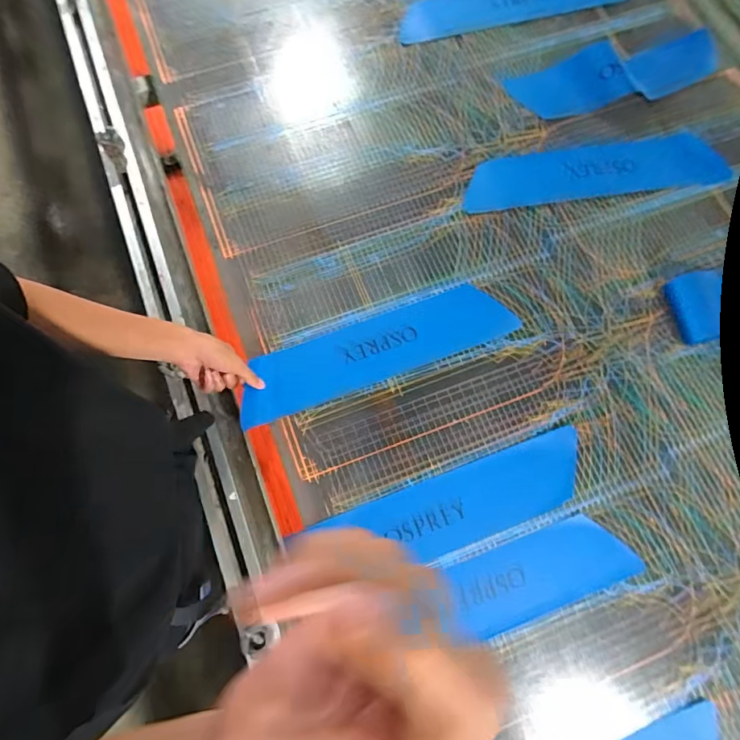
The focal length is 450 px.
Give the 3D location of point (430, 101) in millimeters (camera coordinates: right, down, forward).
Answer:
(119, -535, 919)

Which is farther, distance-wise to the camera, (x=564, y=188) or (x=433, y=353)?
(x=564, y=188)

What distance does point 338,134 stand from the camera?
0.85m

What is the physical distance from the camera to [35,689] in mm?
228

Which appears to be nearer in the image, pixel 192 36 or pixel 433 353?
pixel 433 353

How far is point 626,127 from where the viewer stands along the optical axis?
924 mm

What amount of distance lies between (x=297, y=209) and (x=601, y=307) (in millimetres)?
553

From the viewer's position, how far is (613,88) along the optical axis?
35.84 inches

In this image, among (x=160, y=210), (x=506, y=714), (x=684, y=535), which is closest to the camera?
(x=506, y=714)

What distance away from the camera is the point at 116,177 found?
76.1 centimetres

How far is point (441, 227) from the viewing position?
0.81 m

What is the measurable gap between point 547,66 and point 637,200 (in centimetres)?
35.1

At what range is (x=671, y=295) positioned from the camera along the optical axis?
0.78 metres

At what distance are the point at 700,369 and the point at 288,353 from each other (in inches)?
26.73

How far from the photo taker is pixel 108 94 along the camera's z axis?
80.3 cm

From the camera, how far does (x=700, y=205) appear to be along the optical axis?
87.4 cm

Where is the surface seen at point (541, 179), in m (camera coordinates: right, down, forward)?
(0.317, -0.353, 0.861)

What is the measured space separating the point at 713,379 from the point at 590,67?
0.63 meters

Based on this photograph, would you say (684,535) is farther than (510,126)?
No

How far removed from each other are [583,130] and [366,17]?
1.647 ft

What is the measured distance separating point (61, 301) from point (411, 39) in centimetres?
88.5

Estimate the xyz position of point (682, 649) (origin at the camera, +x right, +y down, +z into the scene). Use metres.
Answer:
(0.437, 0.393, 0.640)

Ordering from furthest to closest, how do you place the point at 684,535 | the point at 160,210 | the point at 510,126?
1. the point at 510,126
2. the point at 160,210
3. the point at 684,535
